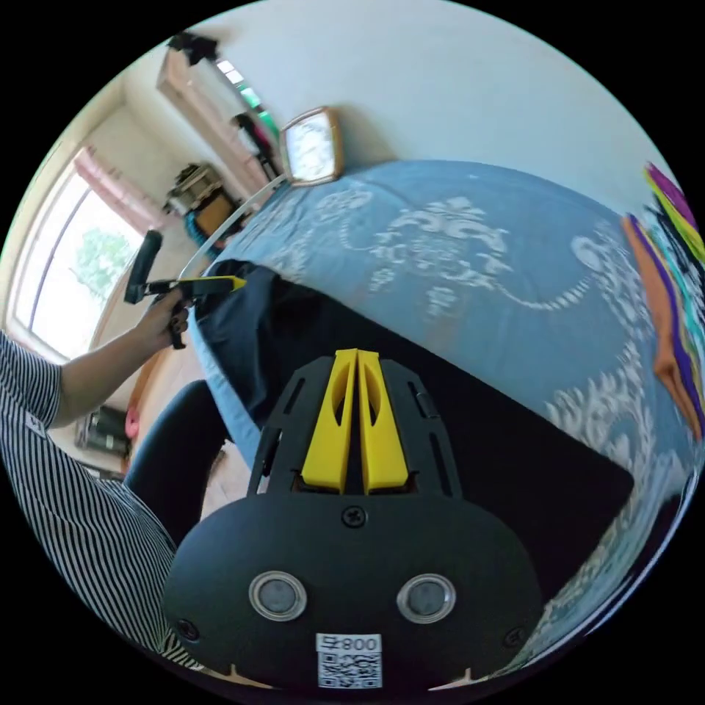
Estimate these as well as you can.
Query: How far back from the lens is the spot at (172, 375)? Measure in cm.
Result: roughly 215.2 cm
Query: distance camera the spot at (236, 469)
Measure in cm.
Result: roughly 123.3 cm
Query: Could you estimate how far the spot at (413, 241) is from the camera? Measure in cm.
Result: roughly 44.7 cm
